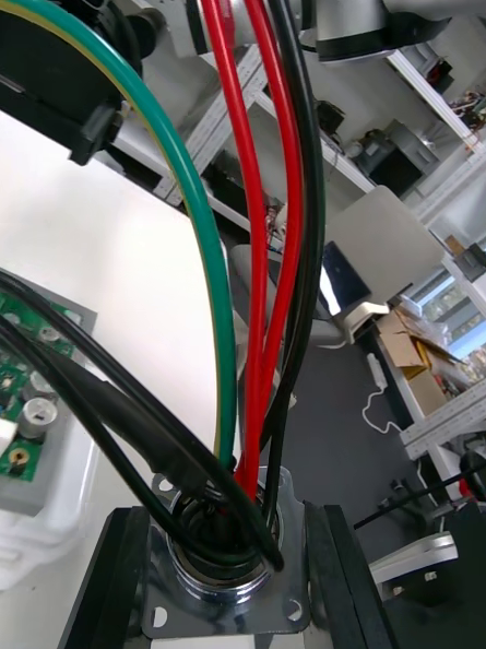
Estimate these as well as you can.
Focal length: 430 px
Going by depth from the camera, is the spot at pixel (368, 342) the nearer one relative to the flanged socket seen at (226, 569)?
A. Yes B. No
B
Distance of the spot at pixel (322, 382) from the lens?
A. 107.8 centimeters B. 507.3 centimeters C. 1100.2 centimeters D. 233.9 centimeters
D
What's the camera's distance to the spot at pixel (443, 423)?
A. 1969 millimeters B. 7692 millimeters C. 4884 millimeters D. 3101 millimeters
A
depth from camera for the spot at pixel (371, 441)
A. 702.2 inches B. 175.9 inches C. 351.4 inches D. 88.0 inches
D
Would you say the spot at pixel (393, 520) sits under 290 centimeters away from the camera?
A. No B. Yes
B
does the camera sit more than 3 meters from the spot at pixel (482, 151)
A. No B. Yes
A
